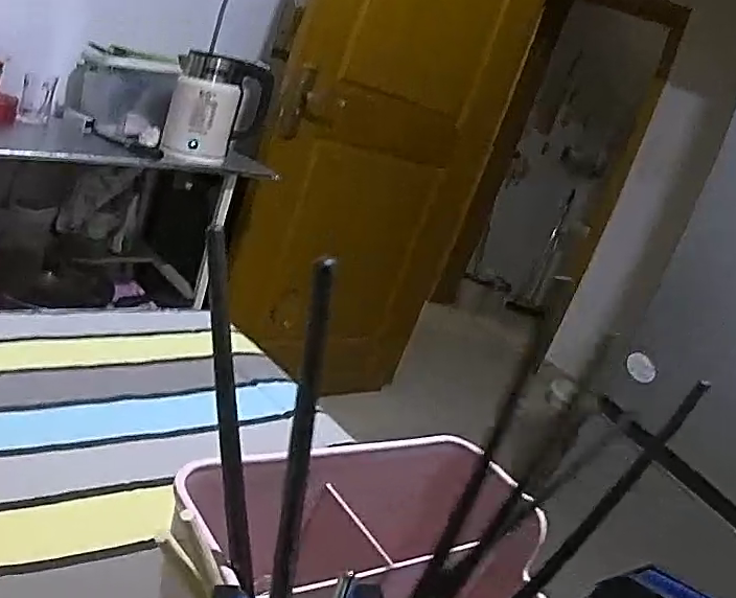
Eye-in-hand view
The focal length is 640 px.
Q1. Estimate the distance from the camera to the surface at 598,243. Measure in centimetres. Roughly is fine.
A1. It's 302 centimeters away.

Q2. Estimate the distance from the camera to the surface at 347,252. Measure in centimetres. Roughly is fine.
A2. It's 188 centimeters away.

Q3. Estimate the distance from the camera to the wooden door at pixel 416,53. Measure in centimetres. Roughly is fine.
A3. It's 170 centimeters away.

Q4. Estimate the distance from the camera to the pink utensil holder at pixel 426,496. Measure in centimetres. Roughly is fine.
A4. It's 29 centimeters away.

